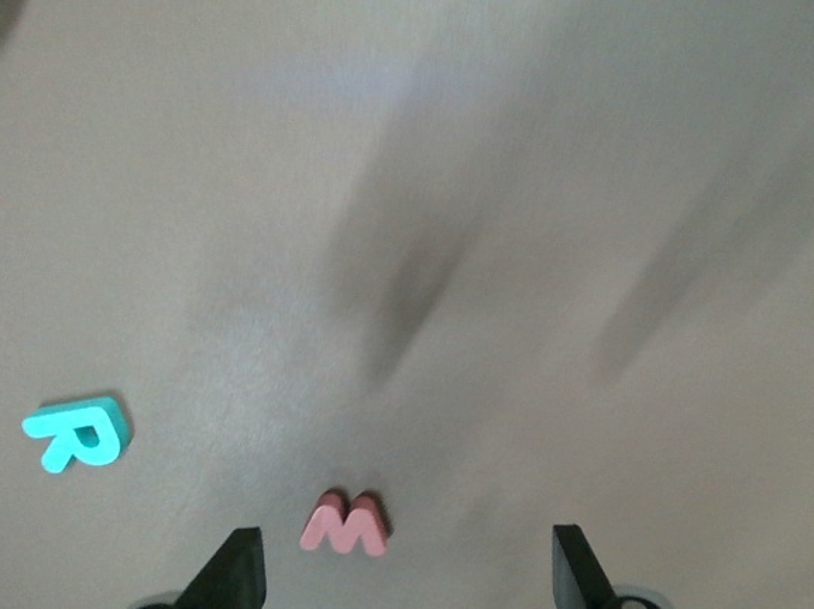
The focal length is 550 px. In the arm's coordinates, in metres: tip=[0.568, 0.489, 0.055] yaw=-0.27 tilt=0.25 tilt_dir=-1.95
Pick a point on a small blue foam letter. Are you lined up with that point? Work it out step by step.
Small blue foam letter: at (89, 430)
Where the gripper would land: (419, 438)
Gap right in the picture: about -0.128 m
Gap up in the picture: about 0.007 m
Picture right, in the arm's axes = (cos(yaw), sin(yaw)) = (cos(-0.27), sin(-0.27)) = (0.964, -0.267)
Picture up, in the arm's axes = (-sin(yaw), cos(yaw)) = (0.267, 0.964)
Move = gap right * picture right + gap up * picture up = -0.128 * (0.964, -0.267) + 0.007 * (0.267, 0.964) = (-0.122, 0.041) m
New position = tip + move = (0.568, 0.489) + (-0.122, 0.041) = (0.446, 0.530) m
Length of the move = sqrt((-0.122)^2 + 0.041^2) = 0.129 m
Lined up (within 0.02 m)? 0.129 >= 0.02, so no
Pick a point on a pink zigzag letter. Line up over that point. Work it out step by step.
Pink zigzag letter: at (364, 525)
Where the gripper would land: (419, 438)
Gap right in the picture: about -0.023 m
Gap up in the picture: about -0.034 m
Picture right, in the arm's axes = (cos(yaw), sin(yaw)) = (cos(-0.27), sin(-0.27)) = (0.964, -0.267)
Picture up, in the arm's axes = (-sin(yaw), cos(yaw)) = (0.267, 0.964)
Move = gap right * picture right + gap up * picture up = -0.023 * (0.964, -0.267) + (-0.034) * (0.267, 0.964) = (-0.031, -0.027) m
New position = tip + move = (0.568, 0.489) + (-0.031, -0.027) = (0.537, 0.462) m
Length of the move = sqrt((-0.031)^2 + (-0.027)^2) = 0.041 m
Lined up before the move (within 0.02 m)? 0.041 >= 0.02, so no
